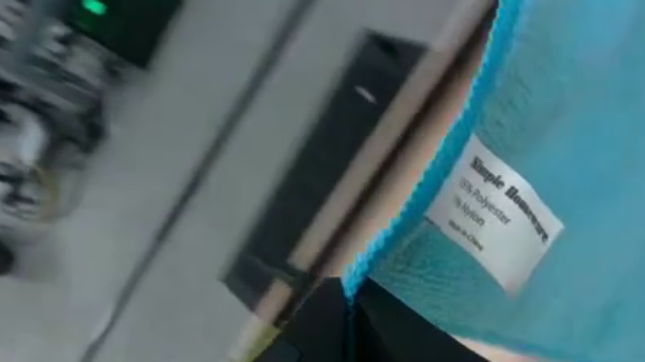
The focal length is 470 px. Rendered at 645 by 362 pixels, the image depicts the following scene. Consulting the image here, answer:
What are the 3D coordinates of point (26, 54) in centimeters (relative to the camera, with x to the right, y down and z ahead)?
(-160.2, -68.5, 250.0)

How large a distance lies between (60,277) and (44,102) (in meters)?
1.10

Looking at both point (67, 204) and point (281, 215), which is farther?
point (67, 204)

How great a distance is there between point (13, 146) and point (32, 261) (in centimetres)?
77.7

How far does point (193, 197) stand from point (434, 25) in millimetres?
1182

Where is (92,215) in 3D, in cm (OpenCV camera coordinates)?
(-126.0, 18.6, 248.8)

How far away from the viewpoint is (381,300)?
8.8cm

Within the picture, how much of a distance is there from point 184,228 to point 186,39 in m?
1.06

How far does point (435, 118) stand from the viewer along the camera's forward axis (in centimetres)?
48.5

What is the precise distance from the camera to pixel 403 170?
0.49 meters

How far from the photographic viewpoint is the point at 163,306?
1.92 metres

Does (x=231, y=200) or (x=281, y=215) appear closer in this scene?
(x=281, y=215)

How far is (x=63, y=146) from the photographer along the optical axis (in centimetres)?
291.9

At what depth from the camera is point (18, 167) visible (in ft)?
9.42

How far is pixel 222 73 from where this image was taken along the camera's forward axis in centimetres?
220.0

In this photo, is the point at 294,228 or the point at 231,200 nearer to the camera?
the point at 294,228

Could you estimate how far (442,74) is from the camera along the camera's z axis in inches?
18.94
